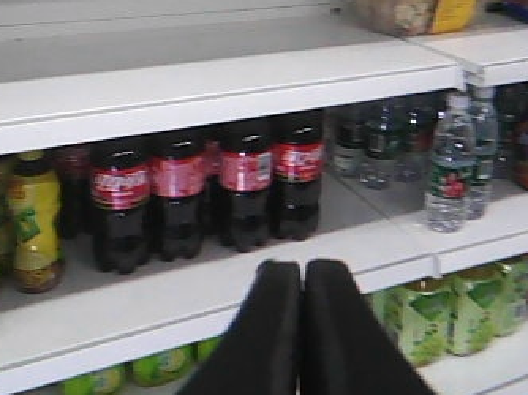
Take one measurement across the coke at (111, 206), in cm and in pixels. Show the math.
Real size ~ 7.0 cm
Edges: (92, 206), (146, 206)
Size in the image = 146 - 92 = 54 px
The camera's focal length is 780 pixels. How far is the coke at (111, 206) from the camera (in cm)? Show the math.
Distance from the camera = focal length * real size / size in the image = 780 * 7.0 / 54 = 101.1 cm
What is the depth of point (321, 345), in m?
0.092
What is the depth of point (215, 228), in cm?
116.6
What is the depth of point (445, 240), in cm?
121.4
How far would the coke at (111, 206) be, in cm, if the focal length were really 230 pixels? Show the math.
Distance from the camera = focal length * real size / size in the image = 230 * 7.0 / 54 = 29.8 cm
